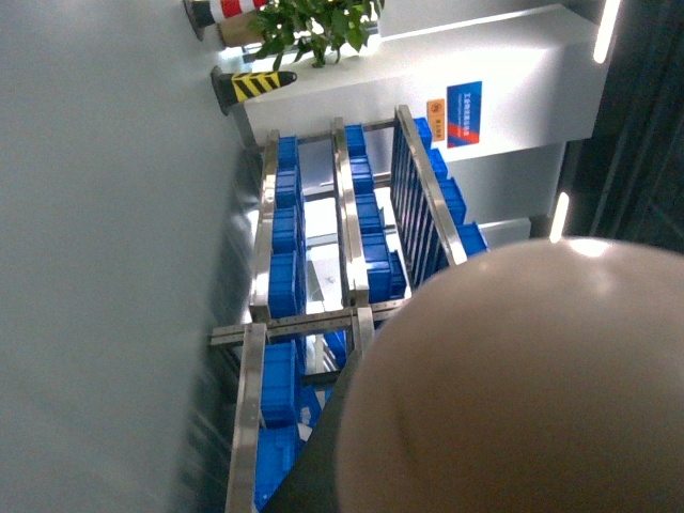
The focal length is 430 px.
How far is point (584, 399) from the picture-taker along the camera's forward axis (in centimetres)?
6.8

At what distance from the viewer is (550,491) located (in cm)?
6.4

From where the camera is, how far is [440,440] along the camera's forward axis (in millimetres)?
74

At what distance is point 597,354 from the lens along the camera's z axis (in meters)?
0.070

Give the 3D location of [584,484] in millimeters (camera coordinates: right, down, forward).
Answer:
(34, 33, 64)

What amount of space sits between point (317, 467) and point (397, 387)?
1.29 inches

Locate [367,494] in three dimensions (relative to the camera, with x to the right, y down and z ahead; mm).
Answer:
(3, 44, 82)

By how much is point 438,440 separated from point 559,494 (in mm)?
19

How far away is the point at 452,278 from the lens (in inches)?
3.66

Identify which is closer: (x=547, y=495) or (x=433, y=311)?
(x=547, y=495)

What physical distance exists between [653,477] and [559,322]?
0.085ft

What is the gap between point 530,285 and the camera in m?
0.083

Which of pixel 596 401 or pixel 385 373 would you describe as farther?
pixel 385 373

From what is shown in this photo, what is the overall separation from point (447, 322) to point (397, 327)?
0.52 inches

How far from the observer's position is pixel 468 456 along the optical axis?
2.75 inches

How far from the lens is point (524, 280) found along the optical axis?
0.275 feet

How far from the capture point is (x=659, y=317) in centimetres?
7.2

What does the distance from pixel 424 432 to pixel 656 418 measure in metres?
0.036

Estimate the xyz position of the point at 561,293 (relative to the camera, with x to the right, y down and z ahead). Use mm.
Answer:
(39, 5, 79)

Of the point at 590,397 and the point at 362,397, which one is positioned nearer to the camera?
the point at 590,397
